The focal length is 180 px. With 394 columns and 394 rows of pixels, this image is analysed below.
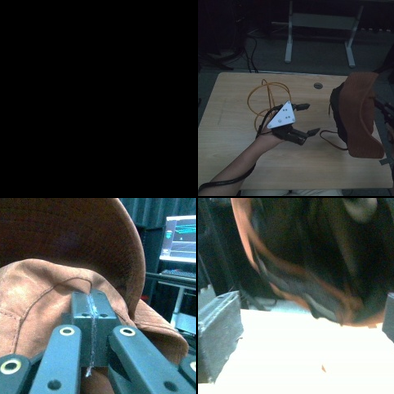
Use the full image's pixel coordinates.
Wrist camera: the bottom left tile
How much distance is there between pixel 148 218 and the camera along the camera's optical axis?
213.8 cm

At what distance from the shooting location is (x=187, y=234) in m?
1.520

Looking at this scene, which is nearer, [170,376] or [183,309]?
[170,376]

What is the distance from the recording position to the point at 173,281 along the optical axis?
1.138 meters

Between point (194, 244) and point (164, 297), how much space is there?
0.622 meters

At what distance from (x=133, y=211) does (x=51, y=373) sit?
240.6cm

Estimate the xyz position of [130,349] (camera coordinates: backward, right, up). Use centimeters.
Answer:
(-6.6, 1.1, -1.9)

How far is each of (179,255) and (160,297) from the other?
21.30 inches

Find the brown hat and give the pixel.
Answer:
(19, 299)

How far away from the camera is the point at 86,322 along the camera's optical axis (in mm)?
82

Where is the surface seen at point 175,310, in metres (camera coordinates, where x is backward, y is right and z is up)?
(-1.681, 0.672, -0.126)

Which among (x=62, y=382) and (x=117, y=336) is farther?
(x=117, y=336)

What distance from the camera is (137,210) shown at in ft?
7.151

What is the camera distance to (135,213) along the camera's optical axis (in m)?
2.192

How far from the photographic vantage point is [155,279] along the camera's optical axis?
1.200 metres

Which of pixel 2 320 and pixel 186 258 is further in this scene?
pixel 186 258

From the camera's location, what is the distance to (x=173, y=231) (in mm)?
1568
